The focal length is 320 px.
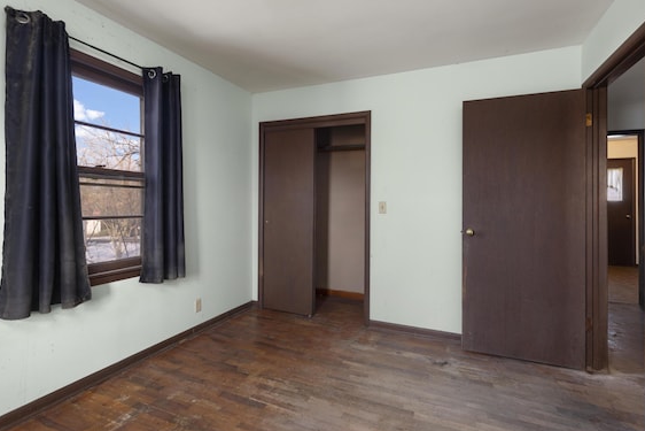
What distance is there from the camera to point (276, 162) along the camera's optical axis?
3529 mm

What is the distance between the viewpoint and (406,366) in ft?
7.90

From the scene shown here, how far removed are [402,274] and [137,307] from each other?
7.28 ft

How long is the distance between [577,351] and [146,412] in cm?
290

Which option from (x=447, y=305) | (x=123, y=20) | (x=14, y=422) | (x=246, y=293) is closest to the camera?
(x=14, y=422)

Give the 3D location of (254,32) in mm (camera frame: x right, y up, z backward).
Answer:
(-498, 1333, -2322)

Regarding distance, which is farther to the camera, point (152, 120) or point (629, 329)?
point (629, 329)

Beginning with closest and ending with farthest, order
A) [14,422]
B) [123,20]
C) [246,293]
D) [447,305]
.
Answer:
[14,422] → [123,20] → [447,305] → [246,293]

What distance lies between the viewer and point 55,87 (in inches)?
69.9

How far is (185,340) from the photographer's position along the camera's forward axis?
110 inches

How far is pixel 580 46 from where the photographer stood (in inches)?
96.4

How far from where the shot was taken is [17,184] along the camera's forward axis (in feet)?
5.48

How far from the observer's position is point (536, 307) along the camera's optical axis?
2.45 m

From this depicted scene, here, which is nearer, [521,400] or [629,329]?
[521,400]

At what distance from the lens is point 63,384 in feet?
6.44

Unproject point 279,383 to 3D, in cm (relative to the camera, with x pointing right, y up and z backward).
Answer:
(-29, -111, -217)

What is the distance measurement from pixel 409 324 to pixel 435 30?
244 cm

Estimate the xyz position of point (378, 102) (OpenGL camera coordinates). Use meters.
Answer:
(0.54, 1.09, -3.09)

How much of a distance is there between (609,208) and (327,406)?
6498 millimetres

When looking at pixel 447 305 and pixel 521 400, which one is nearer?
pixel 521 400

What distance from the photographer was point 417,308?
2987 millimetres

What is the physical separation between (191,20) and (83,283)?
1.84m

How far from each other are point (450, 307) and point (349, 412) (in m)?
1.43
